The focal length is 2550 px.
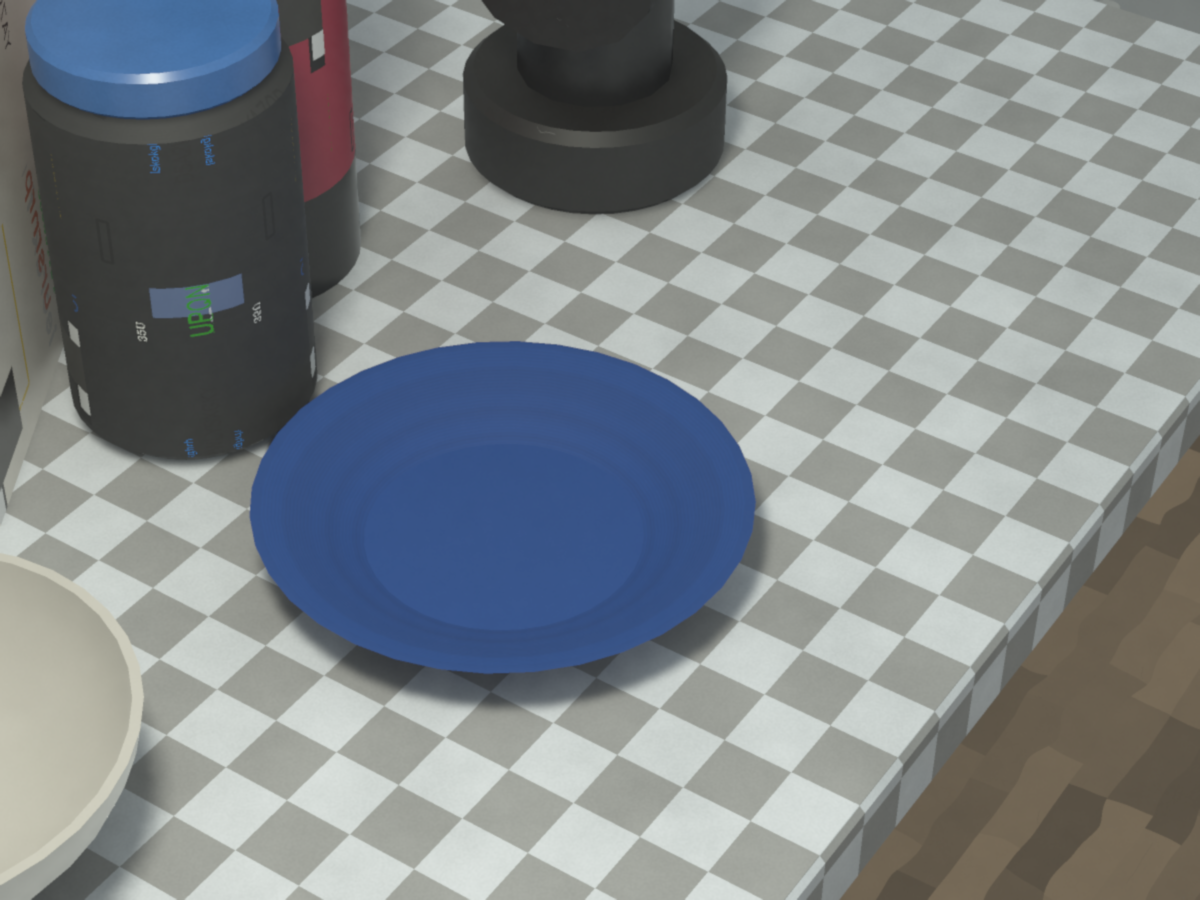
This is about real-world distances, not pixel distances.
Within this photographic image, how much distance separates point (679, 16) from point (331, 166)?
22.4 centimetres

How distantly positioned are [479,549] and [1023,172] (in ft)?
0.943

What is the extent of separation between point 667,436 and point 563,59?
0.169 meters

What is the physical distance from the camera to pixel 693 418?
0.800m

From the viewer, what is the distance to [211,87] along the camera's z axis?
72.6cm

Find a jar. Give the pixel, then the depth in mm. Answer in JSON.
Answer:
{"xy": [173, 218], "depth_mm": 744}

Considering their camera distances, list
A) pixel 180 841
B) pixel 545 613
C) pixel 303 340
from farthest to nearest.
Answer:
pixel 303 340
pixel 545 613
pixel 180 841

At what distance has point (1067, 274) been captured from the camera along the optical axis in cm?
89.1

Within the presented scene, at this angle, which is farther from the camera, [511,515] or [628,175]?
[628,175]

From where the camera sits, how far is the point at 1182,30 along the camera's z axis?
1019 mm

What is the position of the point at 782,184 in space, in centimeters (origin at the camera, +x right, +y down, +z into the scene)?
(6.7, -9.7, 93.3)

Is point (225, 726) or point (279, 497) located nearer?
point (225, 726)

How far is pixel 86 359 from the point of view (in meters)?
0.790

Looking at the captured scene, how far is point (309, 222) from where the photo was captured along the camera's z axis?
857 millimetres

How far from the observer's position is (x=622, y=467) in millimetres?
800

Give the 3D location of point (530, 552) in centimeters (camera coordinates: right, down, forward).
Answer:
(-2.1, 3.1, 77.2)

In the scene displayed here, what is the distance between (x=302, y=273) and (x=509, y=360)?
0.074 metres

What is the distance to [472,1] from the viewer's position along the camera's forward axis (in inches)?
40.61
